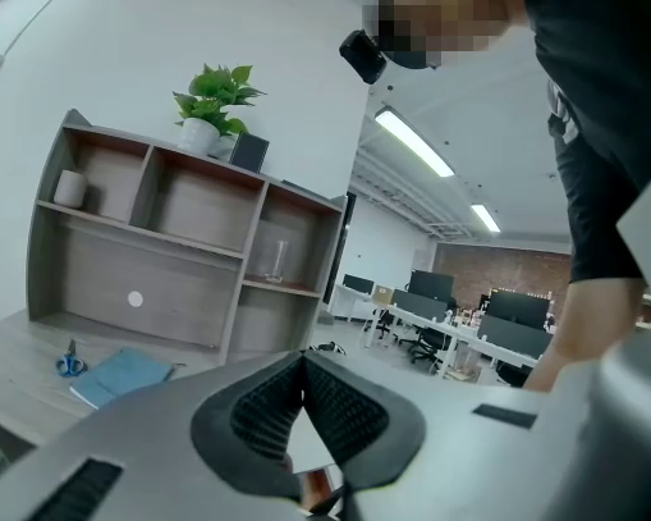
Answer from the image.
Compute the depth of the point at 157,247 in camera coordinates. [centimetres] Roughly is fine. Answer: about 43 centimetres
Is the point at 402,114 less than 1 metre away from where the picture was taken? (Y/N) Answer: N
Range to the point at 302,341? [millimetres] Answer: about 620 millimetres
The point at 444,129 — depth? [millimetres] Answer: about 1796 millimetres
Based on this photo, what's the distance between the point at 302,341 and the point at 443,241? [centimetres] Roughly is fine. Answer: about 551 centimetres
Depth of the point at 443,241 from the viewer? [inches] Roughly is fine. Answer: about 195 inches
